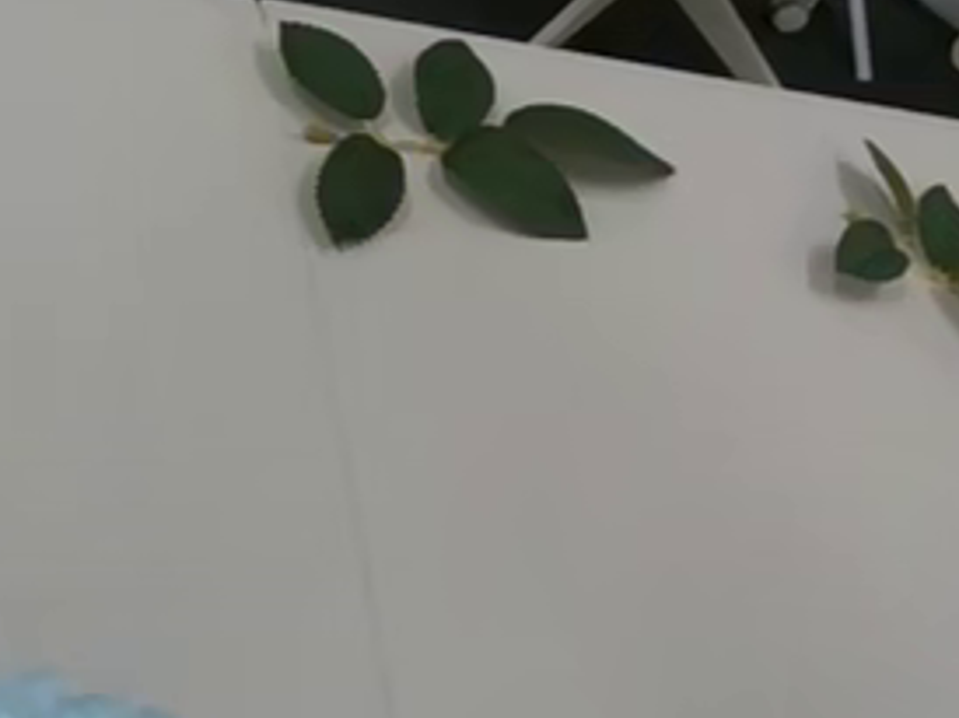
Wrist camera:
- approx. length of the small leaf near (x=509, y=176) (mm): 53
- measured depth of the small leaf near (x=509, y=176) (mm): 481
